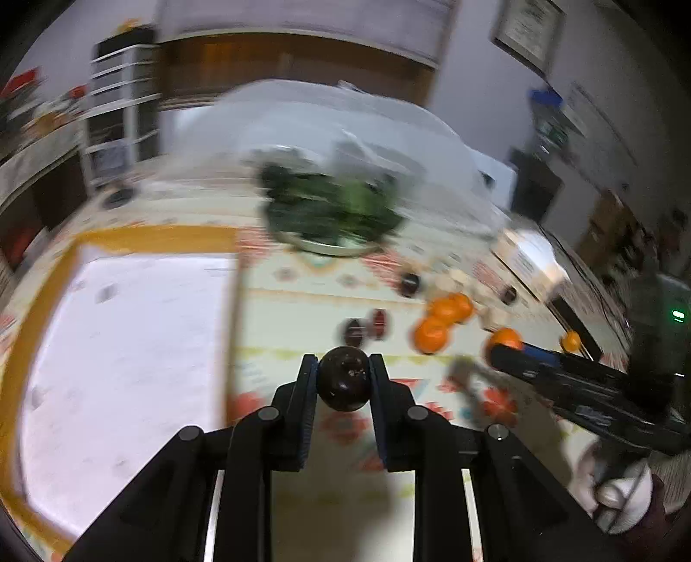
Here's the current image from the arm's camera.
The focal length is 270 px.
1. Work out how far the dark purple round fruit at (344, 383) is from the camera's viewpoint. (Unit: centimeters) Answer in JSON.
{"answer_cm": 11.1}
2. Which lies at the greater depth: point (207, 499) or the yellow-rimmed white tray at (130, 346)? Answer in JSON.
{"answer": "yellow-rimmed white tray at (130, 346)"}
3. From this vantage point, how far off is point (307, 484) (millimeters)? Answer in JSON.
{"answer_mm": 147}
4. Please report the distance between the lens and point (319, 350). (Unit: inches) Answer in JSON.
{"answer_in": 9.1}
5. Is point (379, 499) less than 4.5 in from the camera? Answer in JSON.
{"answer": false}
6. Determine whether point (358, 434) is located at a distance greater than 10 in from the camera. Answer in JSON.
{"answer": false}
